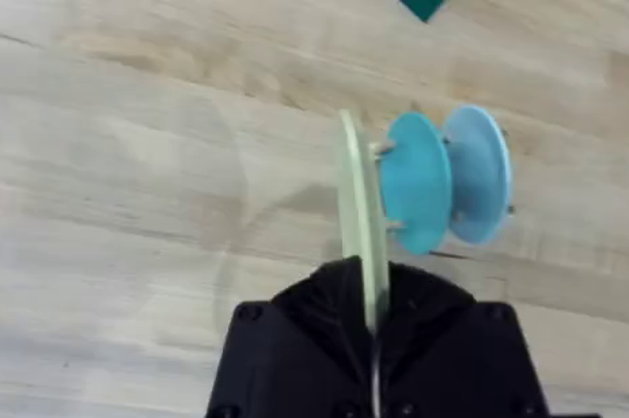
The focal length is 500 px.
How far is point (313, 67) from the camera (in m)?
0.444
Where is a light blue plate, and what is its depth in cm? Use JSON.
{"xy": [413, 164], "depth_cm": 39.7}
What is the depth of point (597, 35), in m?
0.501
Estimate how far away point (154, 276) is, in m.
0.423
